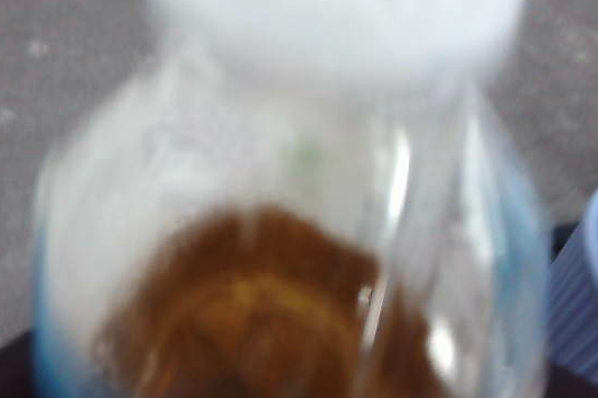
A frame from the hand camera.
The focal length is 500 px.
- Viewing this photo upside down, on which side of the bottle at (x=292, y=238) does the blue cup at (x=575, y=323) appear: right or left?
- Left
- Which side of the image centre is crowded by the blue cup at (x=575, y=323), right or left?
- Right
- Moving at the same steady speed straight from the camera, which could the gripper reach last, the bottle at (x=292, y=238) or the blue cup at (x=575, y=323)?
- The bottle
- Towing the blue cup at (x=575, y=323) and the bottle at (x=292, y=238) away from the lens together, is the blue cup at (x=575, y=323) the trailing one?
- Yes
